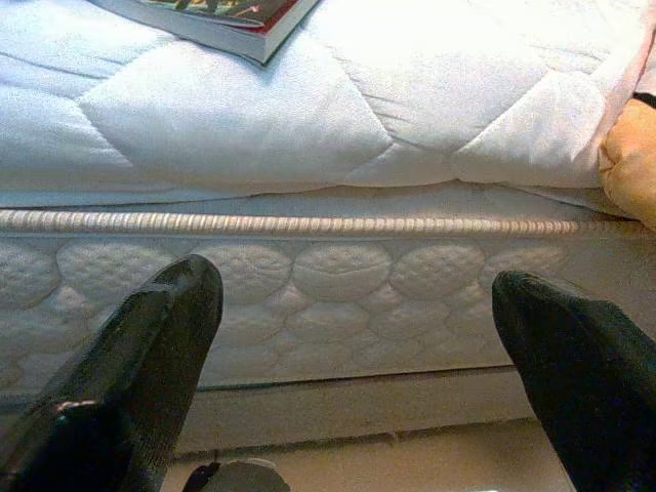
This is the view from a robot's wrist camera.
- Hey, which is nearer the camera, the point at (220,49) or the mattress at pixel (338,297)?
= point at (220,49)
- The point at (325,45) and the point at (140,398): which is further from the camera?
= point at (325,45)
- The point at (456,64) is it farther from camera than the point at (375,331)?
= No.
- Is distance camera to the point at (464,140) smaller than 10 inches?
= Yes.
